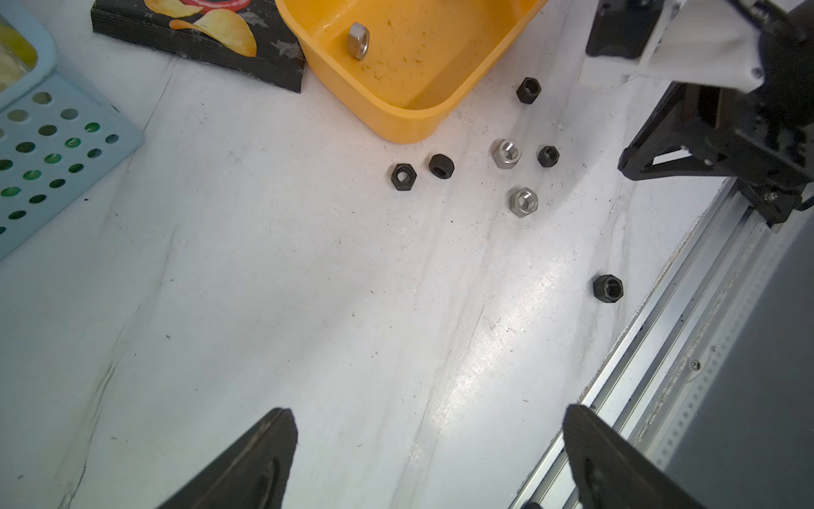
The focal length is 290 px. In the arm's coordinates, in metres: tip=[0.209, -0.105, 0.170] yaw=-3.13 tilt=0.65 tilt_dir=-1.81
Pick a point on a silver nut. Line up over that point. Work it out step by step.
Silver nut: pixel (357, 41)
Where the gripper would land: (384, 346)
Offset right in the picture ≈ -0.029 m
Offset up in the picture ≈ 0.248 m
Picture right, in the arm's axes = (cos(yaw), sin(yaw)) = (cos(-3.13), sin(-3.13)) = (-1.000, -0.012)
Picture up, in the arm's axes = (-sin(yaw), cos(yaw)) = (0.012, -1.000)
Move = offset right · picture right + offset up · picture up = -0.029 · (-1.000, -0.012) + 0.248 · (0.012, -1.000) = (0.032, -0.248) m
Target = tip + move = (0.209, -0.105) + (0.032, -0.248) = (0.241, -0.353) m
Distance to move = √(0.032² + (-0.248)²) = 0.250 m
Already lined up (within 0.02 m)? 0.250 ≥ 0.02, so no
